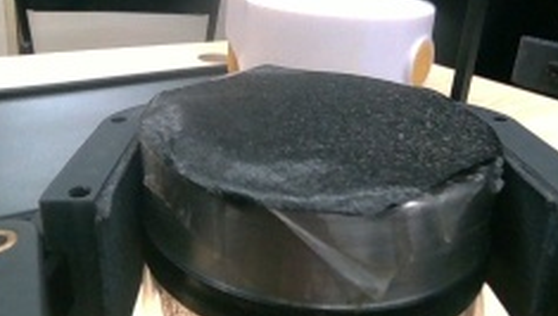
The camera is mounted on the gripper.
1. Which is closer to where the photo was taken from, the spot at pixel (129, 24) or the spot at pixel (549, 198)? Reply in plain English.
The spot at pixel (549, 198) is the nearer one.
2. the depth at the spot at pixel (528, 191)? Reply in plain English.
I'd say 7.7 cm.
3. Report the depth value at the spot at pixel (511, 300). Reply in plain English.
Around 8.3 cm.
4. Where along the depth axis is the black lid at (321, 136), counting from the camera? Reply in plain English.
8.1 cm, roughly.
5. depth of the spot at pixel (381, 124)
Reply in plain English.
Its depth is about 8.6 cm.
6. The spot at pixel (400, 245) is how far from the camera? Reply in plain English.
6.7 cm from the camera.
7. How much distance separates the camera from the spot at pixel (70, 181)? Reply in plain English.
Looks like 7.3 cm.
